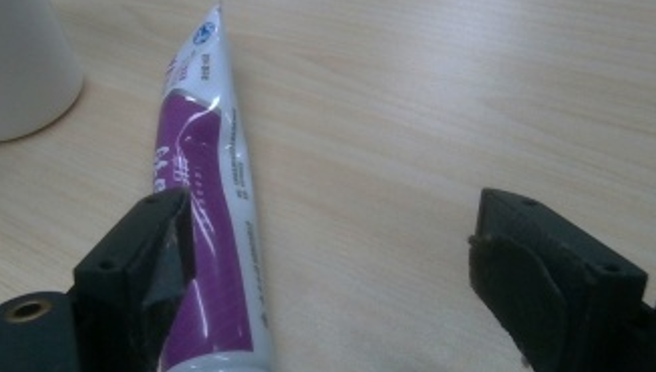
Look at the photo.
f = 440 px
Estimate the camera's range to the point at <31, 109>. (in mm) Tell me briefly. 193 millimetres.
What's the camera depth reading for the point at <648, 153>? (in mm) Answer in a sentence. I'd estimate 193 millimetres.
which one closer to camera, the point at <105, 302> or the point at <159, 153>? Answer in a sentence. The point at <105, 302> is closer.
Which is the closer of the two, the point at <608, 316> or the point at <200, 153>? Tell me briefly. Closer: the point at <608, 316>
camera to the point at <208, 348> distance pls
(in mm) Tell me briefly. Maybe 111 millimetres.
